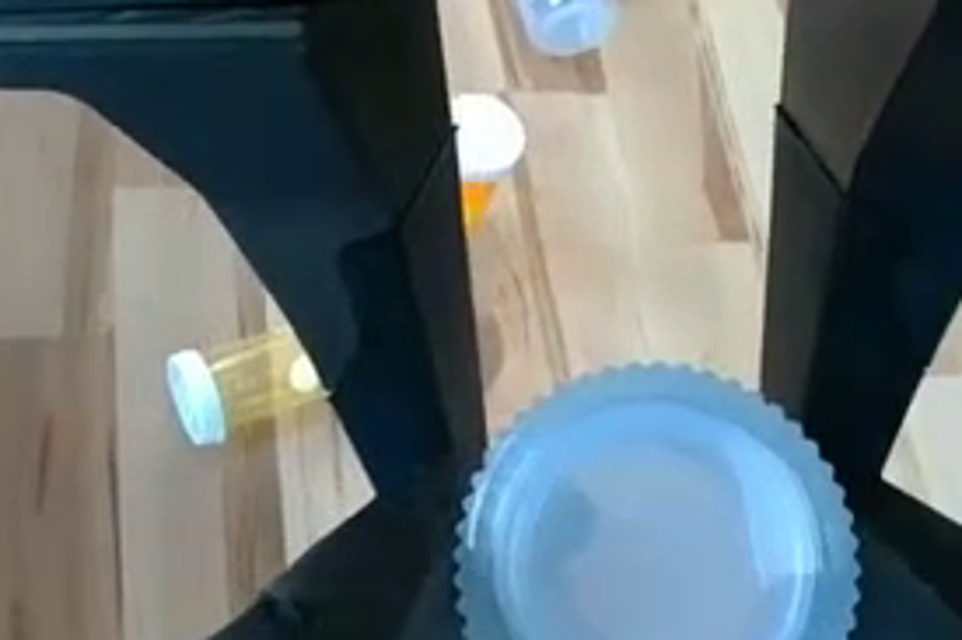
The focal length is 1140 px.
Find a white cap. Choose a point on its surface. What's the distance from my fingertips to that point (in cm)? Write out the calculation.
Where the fingertips would meet: pixel (657, 515), depth ≈ 11.0 cm
White cap: pixel (201, 407), depth ≈ 32.1 cm
Forward = object depth - fingertip depth = 32.1 - 11.0 = 21.1 cm
Right of the fingertips ≈ -11.0 cm
Down from the fingertips ≈ 0.7 cm
Distance = √(forward² + right² + down²) = √(21.1² + (-11.0)² + 0.7²) = 23.8 cm
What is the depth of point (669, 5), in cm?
46.2
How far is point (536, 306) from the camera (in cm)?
38.6
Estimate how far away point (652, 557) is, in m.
0.085
